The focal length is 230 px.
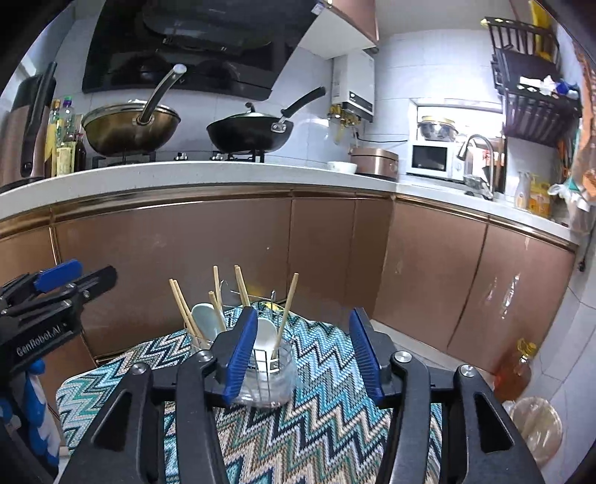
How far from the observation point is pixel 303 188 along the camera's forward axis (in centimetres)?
60.5

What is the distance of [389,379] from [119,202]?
1.493ft

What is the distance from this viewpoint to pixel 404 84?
1.231 metres

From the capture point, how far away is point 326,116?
1.301m

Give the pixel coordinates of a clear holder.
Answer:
(270,376)

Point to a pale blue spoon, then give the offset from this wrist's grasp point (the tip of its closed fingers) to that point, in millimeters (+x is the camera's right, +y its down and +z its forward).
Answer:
[207, 320], offset (-131, 55, 155)

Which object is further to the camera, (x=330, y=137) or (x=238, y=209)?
(x=330, y=137)

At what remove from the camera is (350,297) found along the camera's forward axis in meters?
0.950

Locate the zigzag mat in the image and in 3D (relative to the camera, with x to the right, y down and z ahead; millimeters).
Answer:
(335,421), at (48, 246, 270)

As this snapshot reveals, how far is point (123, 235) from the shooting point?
0.332 metres

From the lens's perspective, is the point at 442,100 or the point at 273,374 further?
the point at 442,100

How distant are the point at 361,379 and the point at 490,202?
2.666ft

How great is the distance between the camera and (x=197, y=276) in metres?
0.467

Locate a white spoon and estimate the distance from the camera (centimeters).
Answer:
(266, 335), 30.2 centimeters

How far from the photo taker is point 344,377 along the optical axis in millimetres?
359

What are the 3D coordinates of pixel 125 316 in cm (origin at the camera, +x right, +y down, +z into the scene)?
(-37.1, 13.2, 36.3)

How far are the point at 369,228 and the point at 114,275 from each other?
0.865 metres

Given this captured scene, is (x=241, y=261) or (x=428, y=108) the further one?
(x=428, y=108)

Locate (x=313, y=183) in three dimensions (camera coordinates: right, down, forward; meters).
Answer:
(0.030, -0.193, 0.616)

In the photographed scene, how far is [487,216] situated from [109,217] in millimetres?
1141

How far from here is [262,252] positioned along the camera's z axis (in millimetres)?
572

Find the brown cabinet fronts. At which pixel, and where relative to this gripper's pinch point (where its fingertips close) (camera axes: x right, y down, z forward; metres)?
[186, 261], offset (-0.245, -0.021, 0.311)
